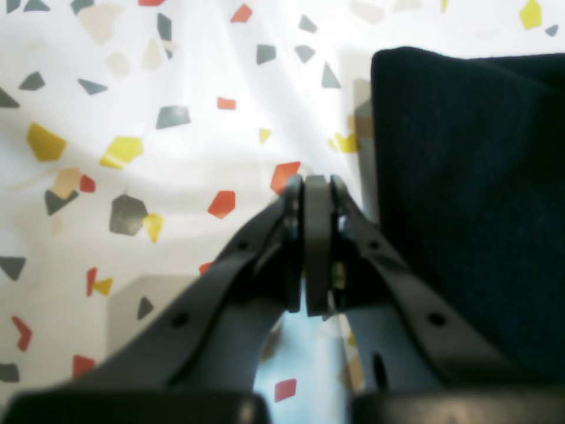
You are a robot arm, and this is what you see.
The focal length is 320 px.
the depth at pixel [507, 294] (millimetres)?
Approx. 117 millimetres.

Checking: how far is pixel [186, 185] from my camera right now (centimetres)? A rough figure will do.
Approx. 13 centimetres.

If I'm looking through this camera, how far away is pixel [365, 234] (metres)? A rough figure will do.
Approx. 0.09 metres.

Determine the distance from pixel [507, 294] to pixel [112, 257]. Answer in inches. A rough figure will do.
Approx. 6 inches.

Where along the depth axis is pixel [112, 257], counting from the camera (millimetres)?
Approx. 124 millimetres.

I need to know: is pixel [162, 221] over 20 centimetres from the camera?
No.

